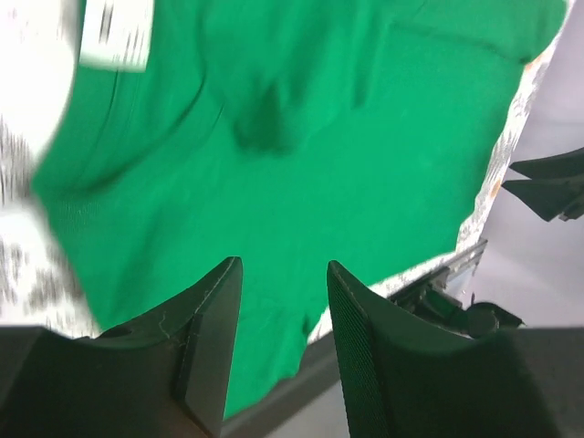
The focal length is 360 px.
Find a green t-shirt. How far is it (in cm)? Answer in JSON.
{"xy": [295, 160], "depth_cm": 26.1}
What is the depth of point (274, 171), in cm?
25.2
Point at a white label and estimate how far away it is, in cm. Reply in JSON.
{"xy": [116, 36], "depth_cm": 15.2}
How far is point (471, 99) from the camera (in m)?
0.434
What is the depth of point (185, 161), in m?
0.200
